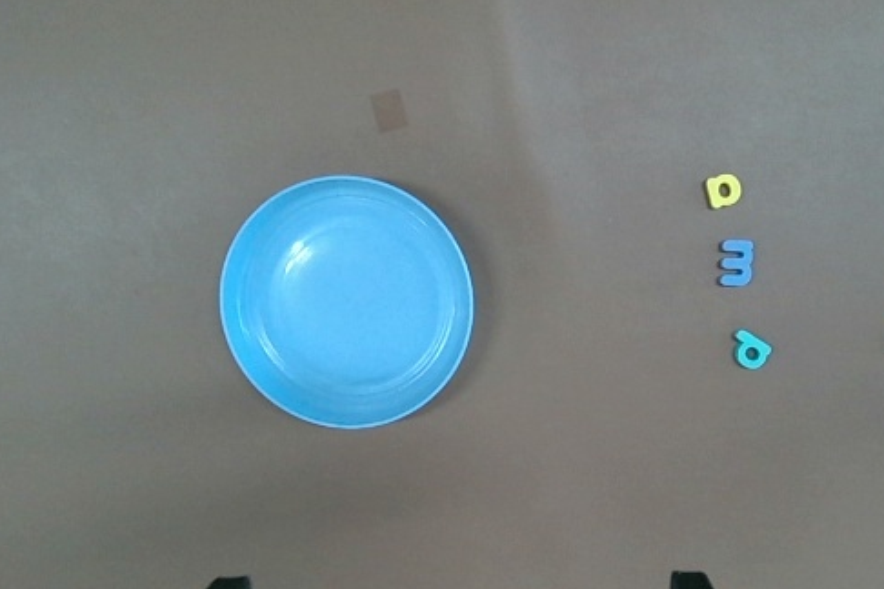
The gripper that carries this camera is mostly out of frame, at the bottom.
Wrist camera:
> what's the forward distance to the blue plate at [348, 311] from the fingertips along the approach axis
Roughly is fine.
Around 408 millimeters
> Would a move to the left bring the gripper in line with the blue plate at [348, 311]? Answer yes or no.
Yes
